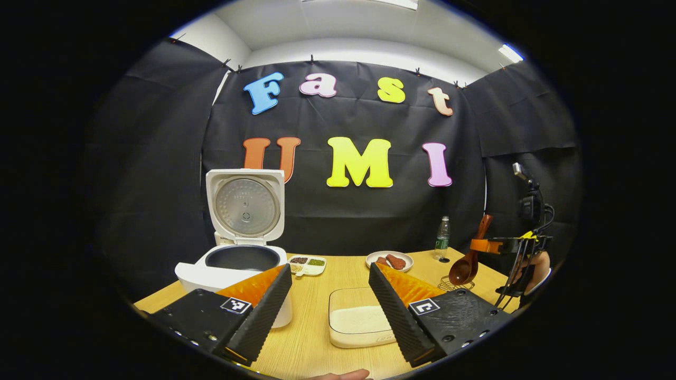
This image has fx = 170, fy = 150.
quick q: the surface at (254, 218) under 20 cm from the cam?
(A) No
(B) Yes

A

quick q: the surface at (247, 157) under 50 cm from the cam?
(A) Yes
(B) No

B

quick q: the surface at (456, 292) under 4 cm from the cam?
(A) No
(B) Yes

A

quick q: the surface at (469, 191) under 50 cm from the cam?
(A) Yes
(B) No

B

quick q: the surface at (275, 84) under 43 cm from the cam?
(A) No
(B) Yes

A

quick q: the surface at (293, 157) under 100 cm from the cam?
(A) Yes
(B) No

A

